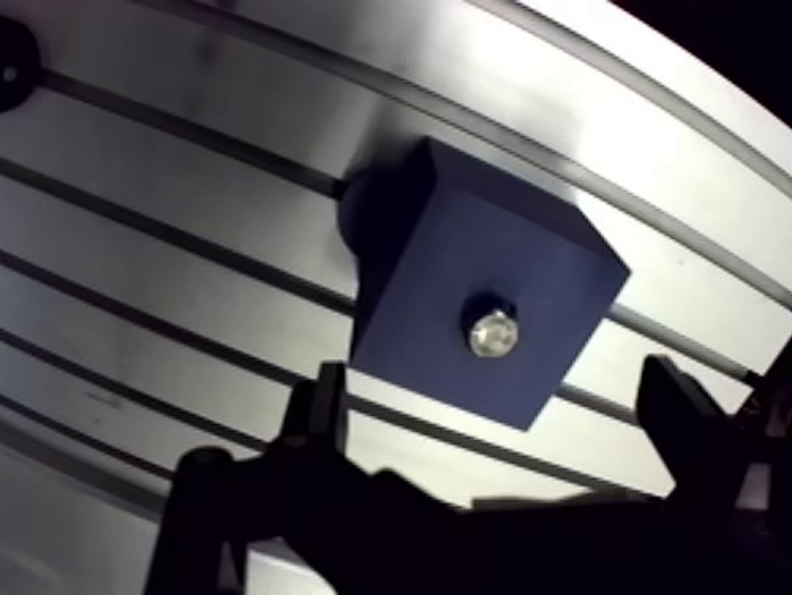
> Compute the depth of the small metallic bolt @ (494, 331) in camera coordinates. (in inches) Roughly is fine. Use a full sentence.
The camera's distance to the small metallic bolt @ (494, 331) comes out to 8 in.
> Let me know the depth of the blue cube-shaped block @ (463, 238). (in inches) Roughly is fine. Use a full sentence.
The camera is separated from the blue cube-shaped block @ (463, 238) by 7 in.
